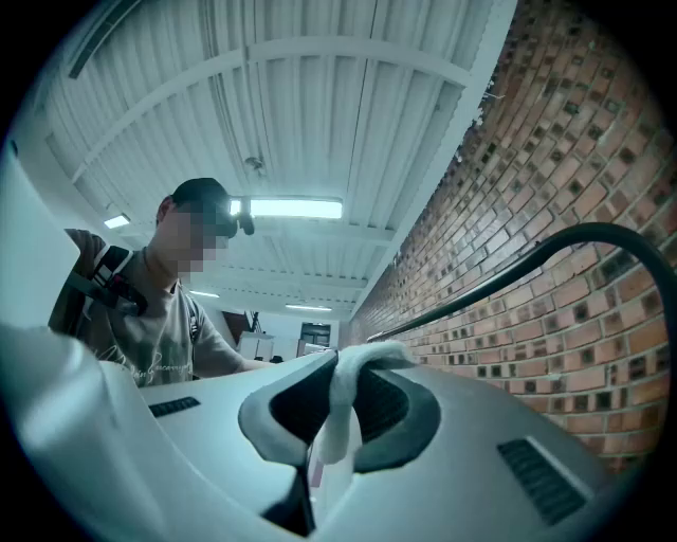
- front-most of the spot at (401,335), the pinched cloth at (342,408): The pinched cloth at (342,408)
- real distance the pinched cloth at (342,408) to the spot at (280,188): 6.2 feet
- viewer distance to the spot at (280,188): 5.1 feet
